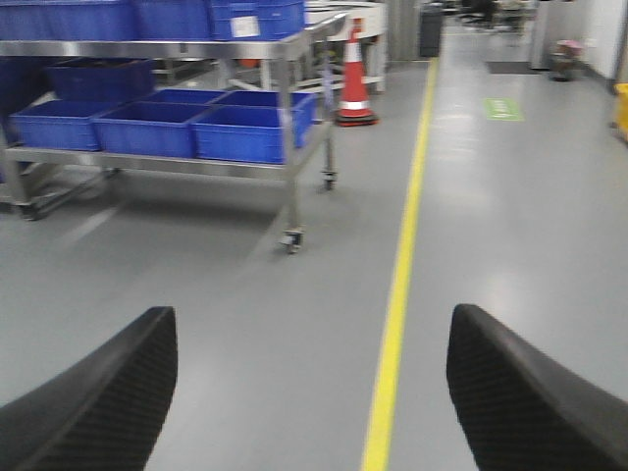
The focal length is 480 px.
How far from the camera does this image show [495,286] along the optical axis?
6.319ft

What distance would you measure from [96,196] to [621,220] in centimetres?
274.6

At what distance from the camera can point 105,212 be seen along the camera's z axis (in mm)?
2634

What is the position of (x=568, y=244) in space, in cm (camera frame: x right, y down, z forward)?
(114.6, 10.1, 218.6)

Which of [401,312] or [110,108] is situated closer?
[401,312]

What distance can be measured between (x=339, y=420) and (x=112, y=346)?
138.4cm

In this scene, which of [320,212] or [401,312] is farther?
[320,212]

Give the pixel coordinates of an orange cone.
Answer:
[353,82]

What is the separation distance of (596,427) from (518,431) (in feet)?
0.064

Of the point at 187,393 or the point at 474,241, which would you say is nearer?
the point at 187,393

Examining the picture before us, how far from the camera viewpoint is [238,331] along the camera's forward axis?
1.744 metres

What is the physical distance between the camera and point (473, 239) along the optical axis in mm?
2256

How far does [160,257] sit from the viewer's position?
220.9 centimetres

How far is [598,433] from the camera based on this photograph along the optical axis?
6.7cm

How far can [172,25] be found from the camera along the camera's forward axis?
1859 mm

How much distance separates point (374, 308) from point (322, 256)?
438 mm

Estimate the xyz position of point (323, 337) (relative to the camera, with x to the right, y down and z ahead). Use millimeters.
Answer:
(36, 406, 1708)

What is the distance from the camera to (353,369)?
155.8 cm
